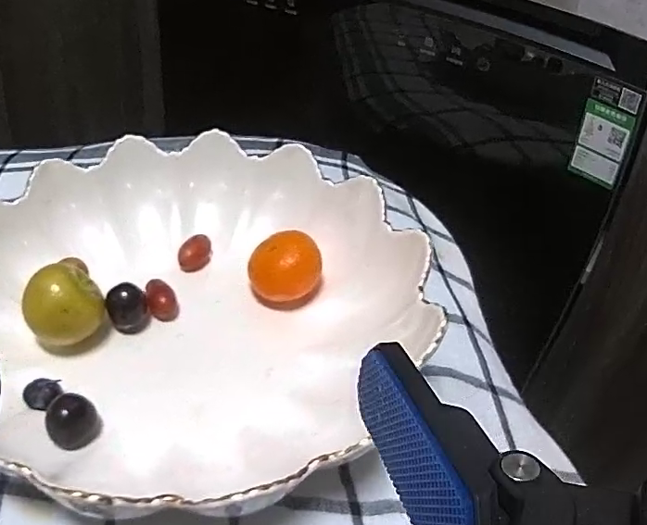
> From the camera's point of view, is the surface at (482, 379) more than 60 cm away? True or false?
False
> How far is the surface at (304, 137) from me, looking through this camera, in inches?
About 25.2 in
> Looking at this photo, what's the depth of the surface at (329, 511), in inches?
About 10.3 in
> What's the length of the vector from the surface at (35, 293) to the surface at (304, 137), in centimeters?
About 41.2 cm
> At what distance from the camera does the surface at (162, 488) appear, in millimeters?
About 247 mm
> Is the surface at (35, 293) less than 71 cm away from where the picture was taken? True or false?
True
